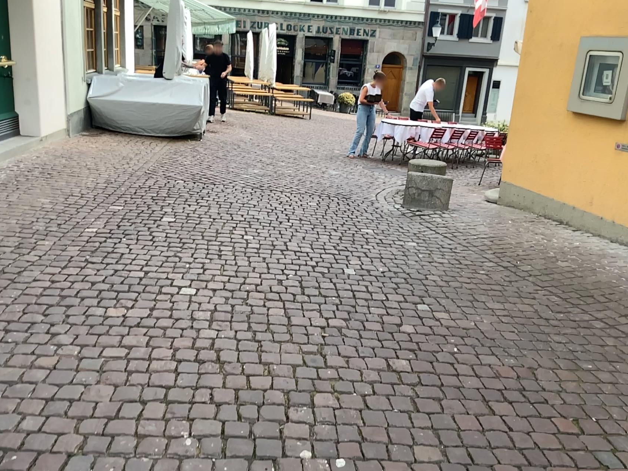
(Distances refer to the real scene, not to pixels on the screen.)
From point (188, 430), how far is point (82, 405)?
447 mm

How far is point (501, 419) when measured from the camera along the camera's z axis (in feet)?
8.08

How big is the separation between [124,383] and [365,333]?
128cm

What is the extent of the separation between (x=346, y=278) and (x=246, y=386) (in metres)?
1.60

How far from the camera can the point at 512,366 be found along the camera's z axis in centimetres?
294

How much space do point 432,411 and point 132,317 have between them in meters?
1.58

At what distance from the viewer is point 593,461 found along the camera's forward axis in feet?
7.40

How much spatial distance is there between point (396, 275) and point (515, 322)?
91 cm

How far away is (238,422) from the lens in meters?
2.25

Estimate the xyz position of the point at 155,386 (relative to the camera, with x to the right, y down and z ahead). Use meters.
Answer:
(-0.66, 0.63, 2.44)

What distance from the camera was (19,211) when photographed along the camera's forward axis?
475 centimetres

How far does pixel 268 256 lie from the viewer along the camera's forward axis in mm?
4290

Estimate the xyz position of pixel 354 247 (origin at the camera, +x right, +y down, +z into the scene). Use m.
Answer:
(0.33, 0.10, 4.75)

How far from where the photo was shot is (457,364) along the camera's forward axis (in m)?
2.90

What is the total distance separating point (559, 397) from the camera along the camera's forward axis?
106 inches

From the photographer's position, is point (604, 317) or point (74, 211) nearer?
point (604, 317)

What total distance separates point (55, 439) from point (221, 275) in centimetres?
181

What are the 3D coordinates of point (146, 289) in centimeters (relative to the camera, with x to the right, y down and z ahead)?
(-98, 32, 344)

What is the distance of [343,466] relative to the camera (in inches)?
81.2
